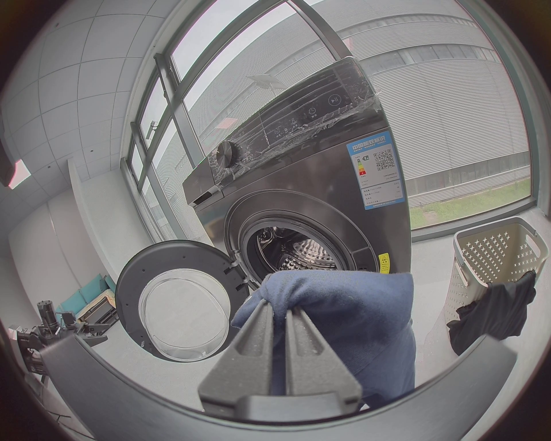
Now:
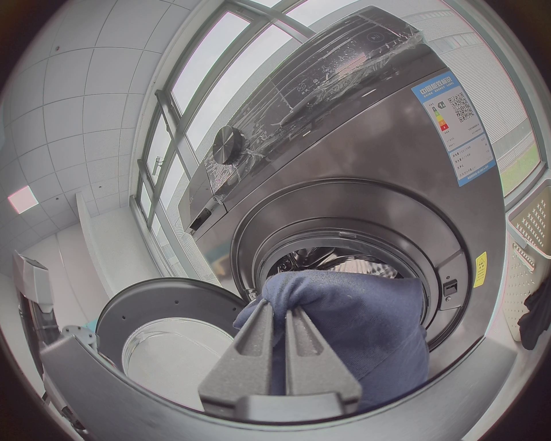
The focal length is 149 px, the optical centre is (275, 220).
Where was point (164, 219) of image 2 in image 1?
[156, 181]
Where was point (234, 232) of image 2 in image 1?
[228, 210]
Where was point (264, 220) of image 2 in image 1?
[249, 205]
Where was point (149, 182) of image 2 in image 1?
[142, 145]
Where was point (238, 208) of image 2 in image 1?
[231, 196]
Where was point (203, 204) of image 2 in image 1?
[207, 188]
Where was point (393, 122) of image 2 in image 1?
[329, 165]
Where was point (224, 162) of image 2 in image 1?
[224, 166]
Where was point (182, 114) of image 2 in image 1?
[180, 80]
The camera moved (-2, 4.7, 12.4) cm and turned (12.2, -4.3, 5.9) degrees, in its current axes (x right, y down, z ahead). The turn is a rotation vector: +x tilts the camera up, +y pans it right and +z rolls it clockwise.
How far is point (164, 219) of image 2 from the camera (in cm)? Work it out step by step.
In image 1: (156, 181)
Lens distortion: too large to triangulate
Depth ≈ 224.2 cm
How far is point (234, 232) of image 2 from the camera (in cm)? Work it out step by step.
In image 1: (228, 210)
Lens distortion: small
Corrected for the turn = (228, 210) rotated by (-12.2, 4.3, -5.9) degrees = (240, 246)
Disparity in y = 246 − 232 = 14 px
Pixels from centre = 246 − 220 = 26 px
Depth = (focal length × move down − pixels from centre × move ahead) ÷ disparity = (149 × 4.7 − 26 × 12.4) ÷ 14 = (700.3 − 322.4) ÷ 14 = 377.9 ÷ 14 = 27.0 cm
